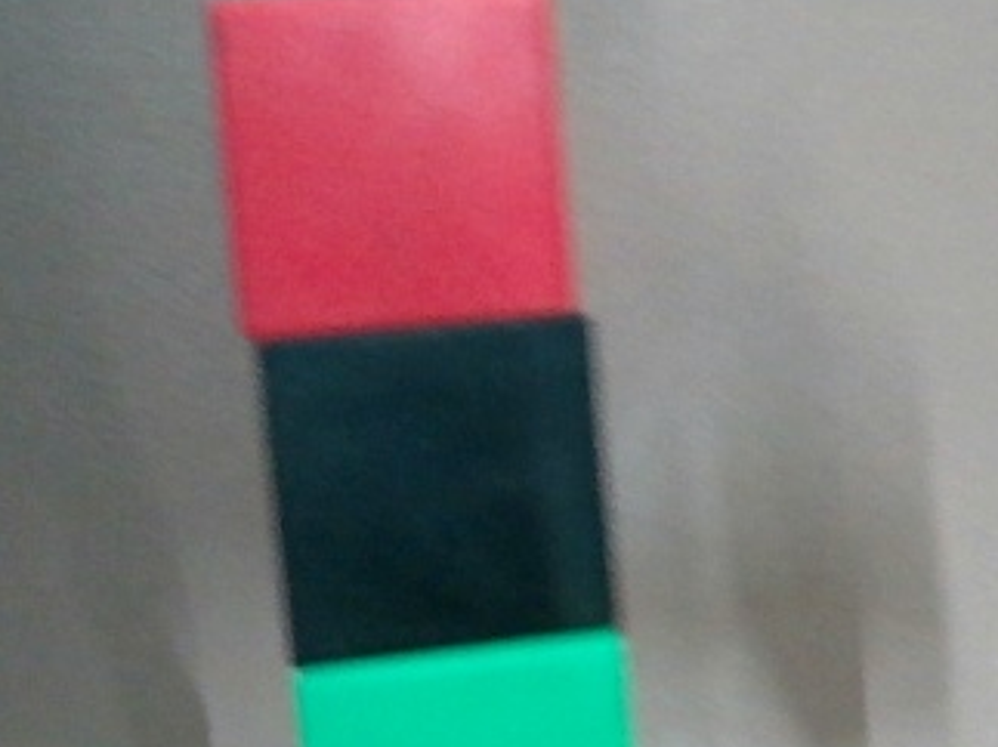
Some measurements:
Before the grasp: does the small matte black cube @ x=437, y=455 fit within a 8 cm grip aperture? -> Yep
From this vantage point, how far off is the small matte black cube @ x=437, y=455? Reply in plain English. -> The camera is separated from the small matte black cube @ x=437, y=455 by 12.2 cm.
